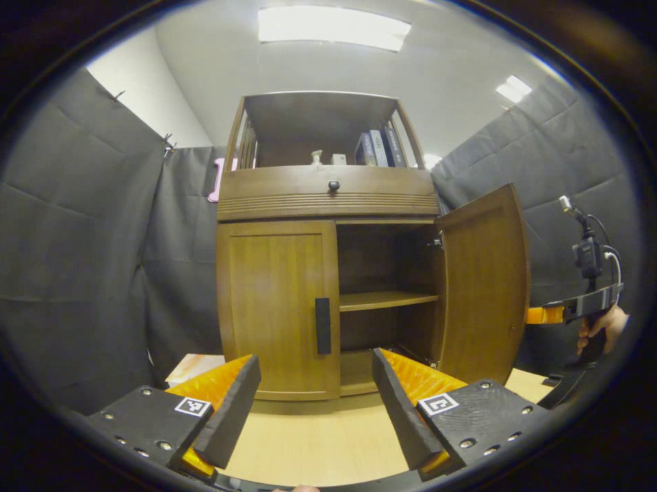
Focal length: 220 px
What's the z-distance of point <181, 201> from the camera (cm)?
Approx. 88.2 centimetres.

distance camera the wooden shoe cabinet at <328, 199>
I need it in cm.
Approx. 49.1 centimetres.

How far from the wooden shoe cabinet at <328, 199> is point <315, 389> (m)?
Approx. 0.523 metres.

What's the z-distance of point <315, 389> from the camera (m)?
Approx. 0.424 metres.

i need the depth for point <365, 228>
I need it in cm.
Approx. 56.6 centimetres.

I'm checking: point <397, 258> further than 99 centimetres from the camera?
No.

